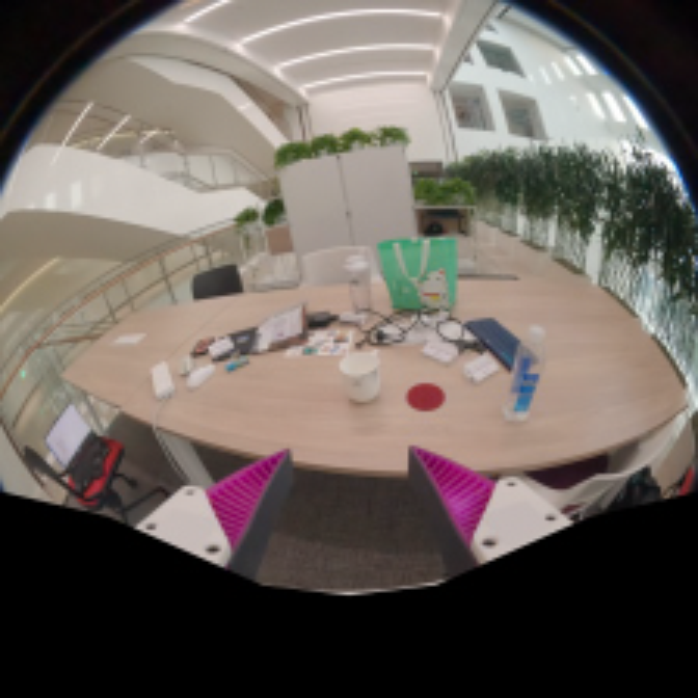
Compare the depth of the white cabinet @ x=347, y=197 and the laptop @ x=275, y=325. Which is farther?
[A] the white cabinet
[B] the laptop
A
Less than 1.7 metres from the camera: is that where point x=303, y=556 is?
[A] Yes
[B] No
A
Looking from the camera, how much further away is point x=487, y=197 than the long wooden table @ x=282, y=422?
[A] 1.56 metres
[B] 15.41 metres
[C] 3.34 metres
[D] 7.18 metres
C
